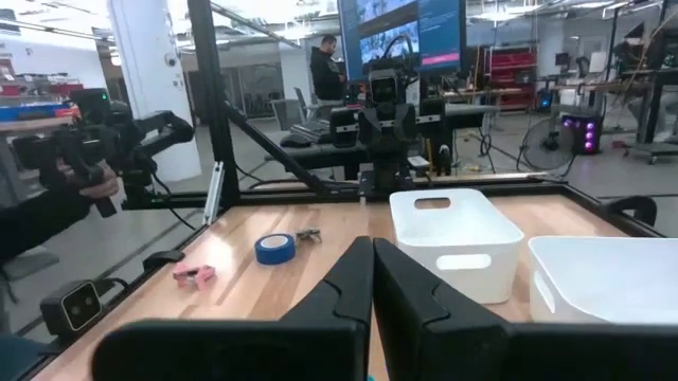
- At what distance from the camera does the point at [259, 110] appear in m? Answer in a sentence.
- The distance from the camera to the point at [259, 110] comes out to 4.28 m.
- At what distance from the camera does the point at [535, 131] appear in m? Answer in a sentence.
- The distance from the camera to the point at [535, 131] comes out to 3.70 m.
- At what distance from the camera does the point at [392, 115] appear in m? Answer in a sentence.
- The distance from the camera to the point at [392, 115] comes out to 0.58 m.
